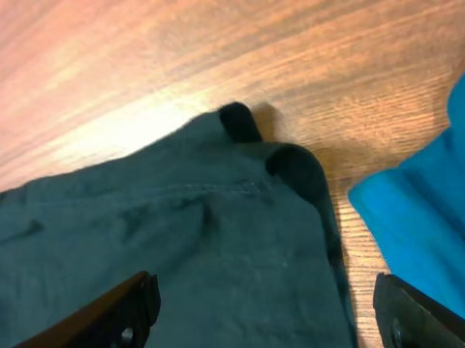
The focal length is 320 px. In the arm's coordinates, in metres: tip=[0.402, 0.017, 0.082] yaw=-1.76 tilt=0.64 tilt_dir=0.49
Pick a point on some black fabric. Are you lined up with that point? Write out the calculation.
Black fabric: pixel (203, 212)
Spot straight below the gripper: (337, 242)
Error right in the picture ≈ -0.096 m
Error up in the picture ≈ 0.013 m
Picture right, in the arm's axes = (cos(yaw), sin(yaw)) = (cos(-1.76), sin(-1.76)) = (-0.188, -0.982)
Picture up, in the arm's axes = (-sin(yaw), cos(yaw)) = (0.982, -0.188)
Move = error right * picture right + error up * picture up = -0.096 * (-0.188, -0.982) + 0.013 * (0.982, -0.188) = (0.031, 0.092) m
Target = tip + move = (0.402, 0.017) + (0.031, 0.092) = (0.433, 0.109) m
Distance to move = sqrt(0.031^2 + 0.092^2) = 0.097 m
Lined up (within 0.02 m)? 0.097 >= 0.02, so no
